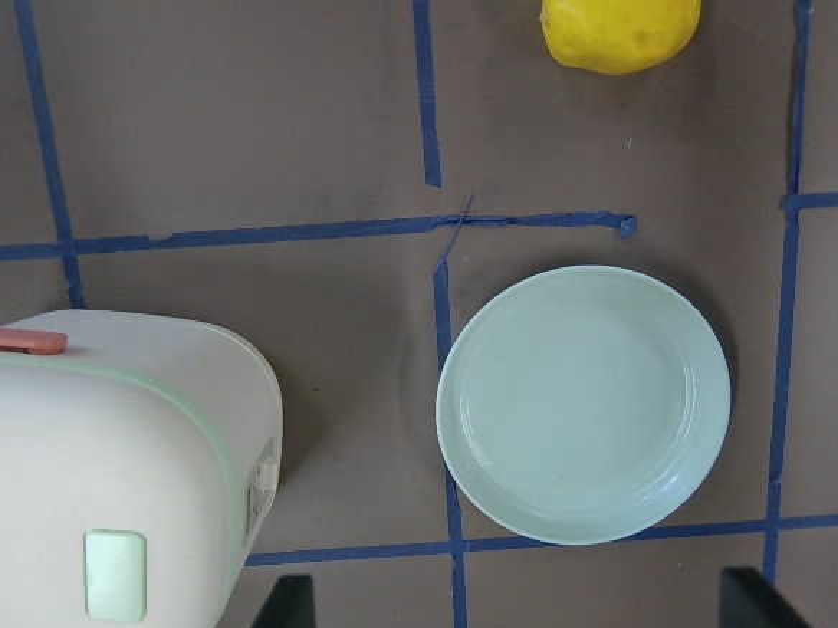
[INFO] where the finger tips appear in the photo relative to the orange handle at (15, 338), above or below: below
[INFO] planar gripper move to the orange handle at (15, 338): left 22.3 centimetres, up 4.7 centimetres
